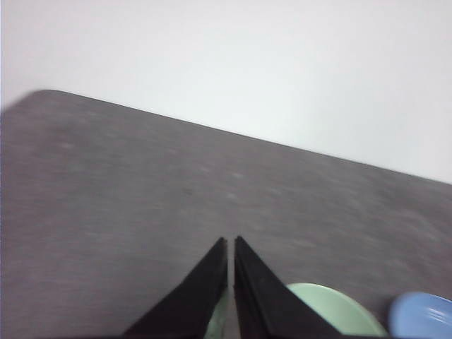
Dragging the green bowl at 336,307 to the right in the image: toward the centre or away from the centre?
[1] away from the centre
[2] toward the centre
1
Hit the blue plate at 419,314 sideways toward the nearest side edge of the frame. Which way is that, left or right?
[1] left
[2] right
2
Right or left: which direction should I push the blue plate at 419,314 to close its gap with the photo's centre line?
[1] left
[2] right
1
